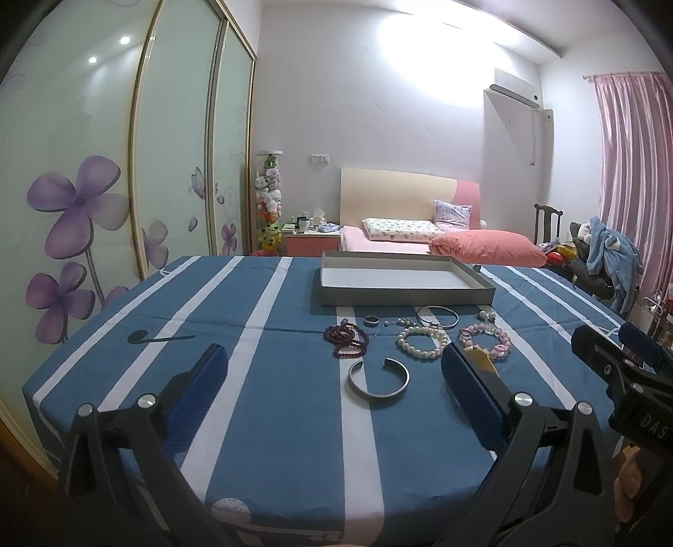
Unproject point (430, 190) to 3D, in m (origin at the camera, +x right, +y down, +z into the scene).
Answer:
(0.938, -0.826, 2.335)

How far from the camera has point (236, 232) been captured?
2103 mm

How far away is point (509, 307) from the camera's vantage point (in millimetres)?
421

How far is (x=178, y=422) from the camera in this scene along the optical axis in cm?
6.2

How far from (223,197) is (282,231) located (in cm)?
63.3

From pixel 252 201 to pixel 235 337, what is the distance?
228.3cm

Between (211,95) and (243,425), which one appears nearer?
(243,425)

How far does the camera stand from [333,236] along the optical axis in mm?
2177

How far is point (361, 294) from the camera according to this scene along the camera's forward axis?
0.41m

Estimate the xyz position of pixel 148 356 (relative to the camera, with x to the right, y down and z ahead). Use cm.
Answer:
(-24.3, 10.6, 25.9)

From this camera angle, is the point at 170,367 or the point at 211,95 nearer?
the point at 170,367

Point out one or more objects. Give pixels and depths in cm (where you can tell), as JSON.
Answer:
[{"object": "ring", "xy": [371, 321]}, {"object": "pink bead bracelet", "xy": [486, 338]}, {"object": "silver cuff", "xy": [377, 378], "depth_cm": 26.7}, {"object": "thin silver bangle", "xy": [438, 317]}, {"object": "pearl bracelet", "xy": [422, 341]}, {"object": "grey shallow tray", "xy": [404, 296], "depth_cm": 41.5}]

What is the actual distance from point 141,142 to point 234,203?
125.5 cm

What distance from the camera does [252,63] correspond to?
1812 mm

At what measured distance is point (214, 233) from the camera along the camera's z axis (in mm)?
1604

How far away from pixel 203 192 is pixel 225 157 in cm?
42.6

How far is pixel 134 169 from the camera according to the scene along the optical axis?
2.284 feet

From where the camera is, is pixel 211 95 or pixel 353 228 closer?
pixel 211 95
